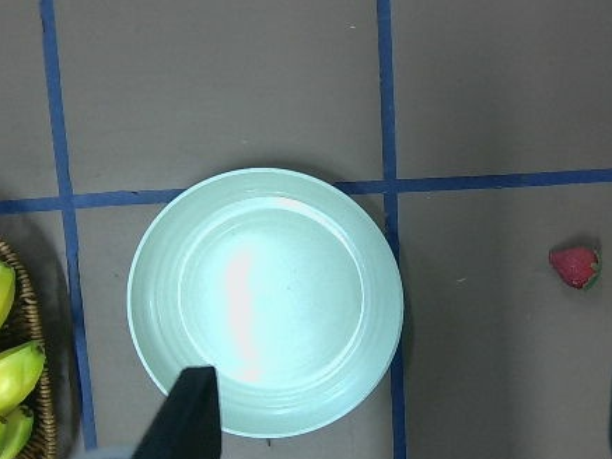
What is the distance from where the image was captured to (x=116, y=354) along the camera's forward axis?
0.513m

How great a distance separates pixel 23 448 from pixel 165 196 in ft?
0.716

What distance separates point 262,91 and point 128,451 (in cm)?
29.4

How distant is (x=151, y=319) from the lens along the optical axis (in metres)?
0.490

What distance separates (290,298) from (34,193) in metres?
0.203

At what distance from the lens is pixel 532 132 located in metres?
0.468

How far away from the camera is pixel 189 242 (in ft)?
1.595

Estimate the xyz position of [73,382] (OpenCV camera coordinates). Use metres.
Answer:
(-0.176, 0.117, 0.519)

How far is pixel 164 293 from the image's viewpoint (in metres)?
0.491

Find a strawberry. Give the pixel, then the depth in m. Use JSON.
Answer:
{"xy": [576, 265], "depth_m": 0.453}

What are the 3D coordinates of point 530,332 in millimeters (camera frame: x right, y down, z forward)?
(171, 79, 488)

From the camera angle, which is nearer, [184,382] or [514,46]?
[184,382]

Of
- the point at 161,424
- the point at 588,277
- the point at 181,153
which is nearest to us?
the point at 161,424

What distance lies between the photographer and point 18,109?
1.621 ft

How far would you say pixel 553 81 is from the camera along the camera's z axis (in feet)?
1.515

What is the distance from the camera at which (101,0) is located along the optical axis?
47.9cm

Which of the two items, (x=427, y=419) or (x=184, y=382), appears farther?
(x=427, y=419)

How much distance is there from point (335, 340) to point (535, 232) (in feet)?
0.559

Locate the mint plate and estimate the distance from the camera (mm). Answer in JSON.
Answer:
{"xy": [263, 300], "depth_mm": 492}
